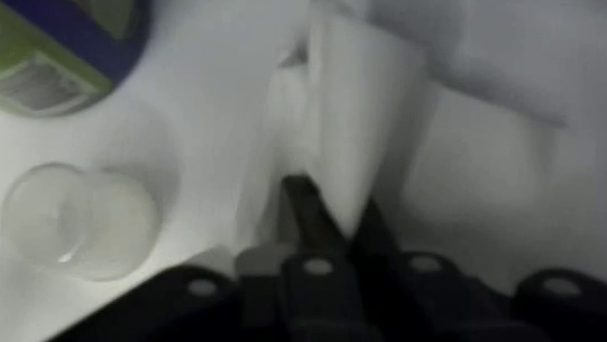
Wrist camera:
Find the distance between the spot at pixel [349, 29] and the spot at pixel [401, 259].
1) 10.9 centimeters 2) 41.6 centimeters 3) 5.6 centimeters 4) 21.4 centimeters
3)
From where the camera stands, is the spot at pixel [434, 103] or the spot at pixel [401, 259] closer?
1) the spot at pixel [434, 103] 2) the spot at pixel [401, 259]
2)
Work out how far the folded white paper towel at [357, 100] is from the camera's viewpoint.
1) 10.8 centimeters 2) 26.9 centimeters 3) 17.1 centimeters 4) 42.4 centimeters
3)
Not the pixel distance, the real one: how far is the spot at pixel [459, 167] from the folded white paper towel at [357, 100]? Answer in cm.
2.5 centimeters
